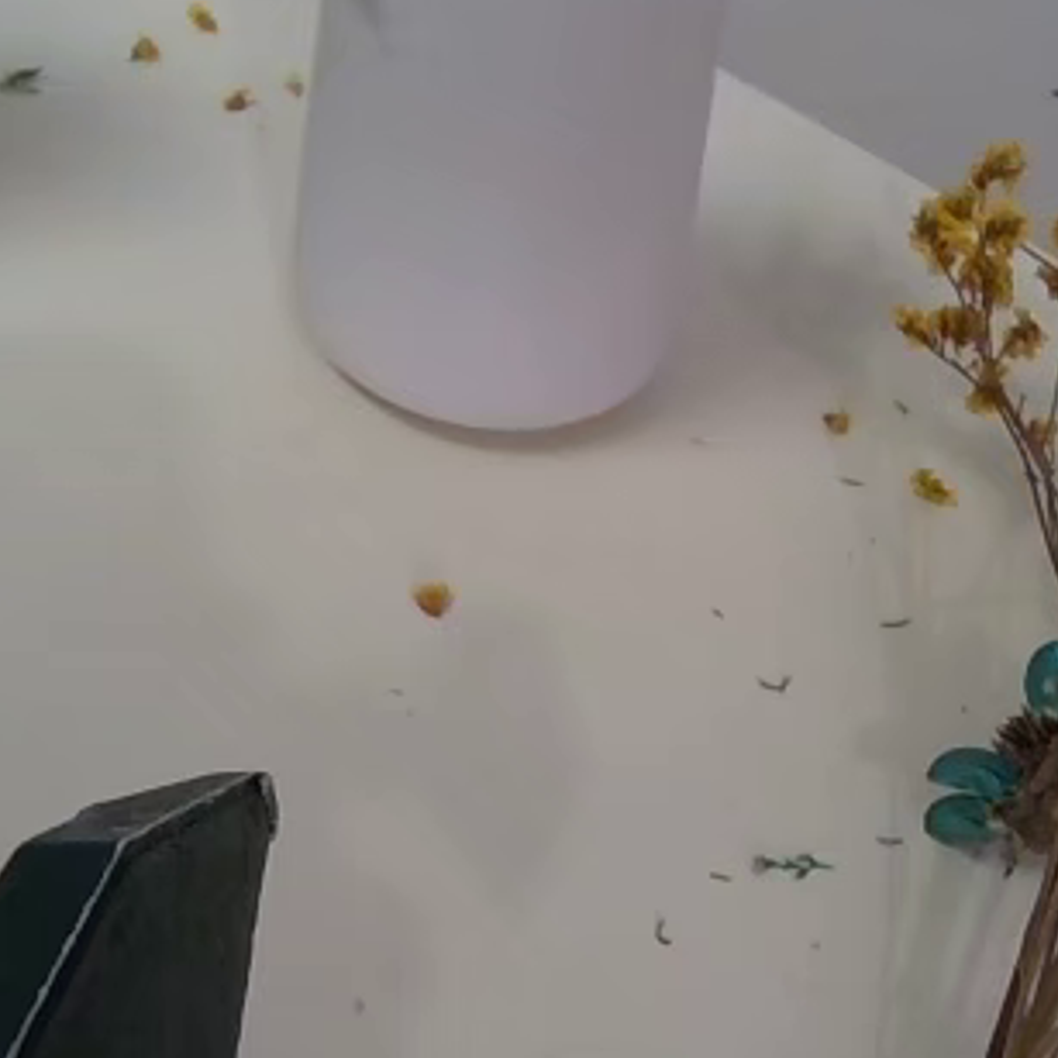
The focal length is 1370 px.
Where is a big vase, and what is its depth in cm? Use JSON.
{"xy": [515, 122], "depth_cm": 22.7}
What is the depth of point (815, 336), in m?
0.337
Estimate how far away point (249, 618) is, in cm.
25.2
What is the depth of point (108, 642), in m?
0.241
